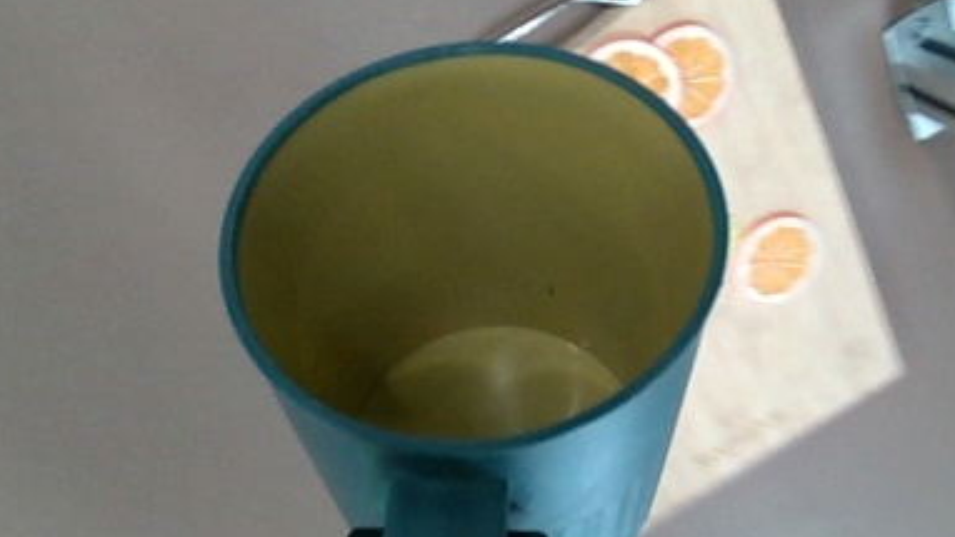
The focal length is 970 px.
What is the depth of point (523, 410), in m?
0.213
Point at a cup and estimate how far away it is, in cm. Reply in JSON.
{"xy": [473, 246], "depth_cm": 20.5}
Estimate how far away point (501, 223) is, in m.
0.200
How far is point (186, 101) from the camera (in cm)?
46.9
